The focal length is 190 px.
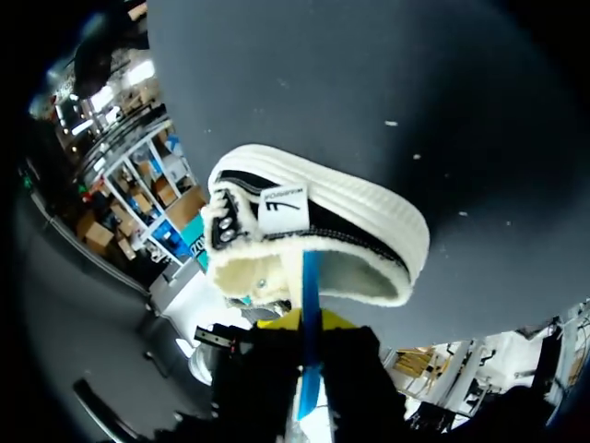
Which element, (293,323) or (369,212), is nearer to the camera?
(293,323)

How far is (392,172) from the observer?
10.7cm

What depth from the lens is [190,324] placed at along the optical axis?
3.08m

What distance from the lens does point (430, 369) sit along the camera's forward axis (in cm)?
202.0

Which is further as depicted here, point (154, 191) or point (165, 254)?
point (165, 254)

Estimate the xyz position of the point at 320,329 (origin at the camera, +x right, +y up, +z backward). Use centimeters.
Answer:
(0.6, -4.7, -8.8)

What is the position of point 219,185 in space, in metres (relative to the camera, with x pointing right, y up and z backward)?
(-0.090, 0.051, -0.180)

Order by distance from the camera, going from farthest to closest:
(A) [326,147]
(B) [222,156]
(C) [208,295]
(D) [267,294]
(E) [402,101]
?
(C) [208,295] > (B) [222,156] > (D) [267,294] > (A) [326,147] > (E) [402,101]

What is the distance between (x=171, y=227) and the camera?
2.60m

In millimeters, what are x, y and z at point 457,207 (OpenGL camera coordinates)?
(89, 17, -88)

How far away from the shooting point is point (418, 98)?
2.50 inches

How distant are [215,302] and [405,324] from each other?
12.534 feet

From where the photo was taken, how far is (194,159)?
370 mm

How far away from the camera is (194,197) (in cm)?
210.4

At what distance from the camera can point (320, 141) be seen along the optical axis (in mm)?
127

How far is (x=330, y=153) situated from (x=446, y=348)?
252.0cm

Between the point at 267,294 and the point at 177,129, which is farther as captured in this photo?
the point at 177,129

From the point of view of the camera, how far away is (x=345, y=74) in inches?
3.02

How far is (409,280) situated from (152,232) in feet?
10.96

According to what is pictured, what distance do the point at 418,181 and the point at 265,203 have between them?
102 millimetres

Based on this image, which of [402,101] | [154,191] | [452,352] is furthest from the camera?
[154,191]

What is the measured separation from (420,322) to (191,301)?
4.16 meters

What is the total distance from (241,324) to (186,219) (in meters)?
2.13
